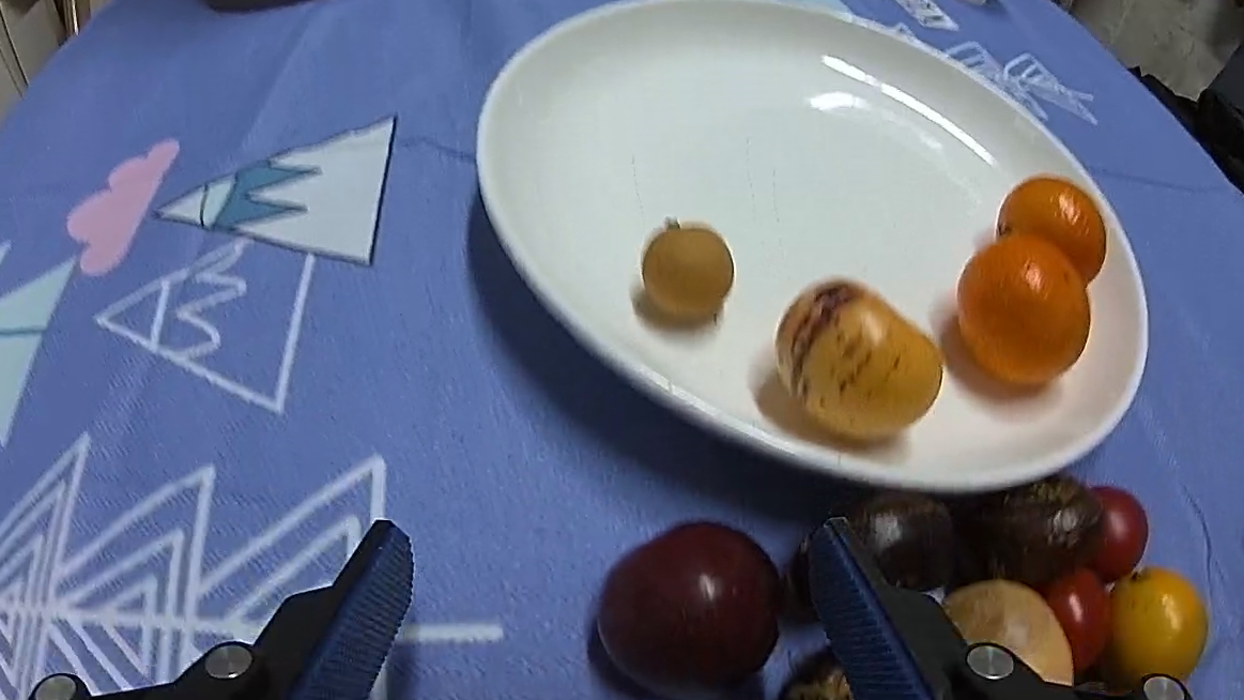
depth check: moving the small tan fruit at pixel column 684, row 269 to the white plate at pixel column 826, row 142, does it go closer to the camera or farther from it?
farther

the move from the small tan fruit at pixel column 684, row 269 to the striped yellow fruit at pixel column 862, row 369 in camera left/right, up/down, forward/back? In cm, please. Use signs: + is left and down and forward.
-4.0, 2.7, -2.9

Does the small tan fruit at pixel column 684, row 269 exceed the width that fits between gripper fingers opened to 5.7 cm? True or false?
False

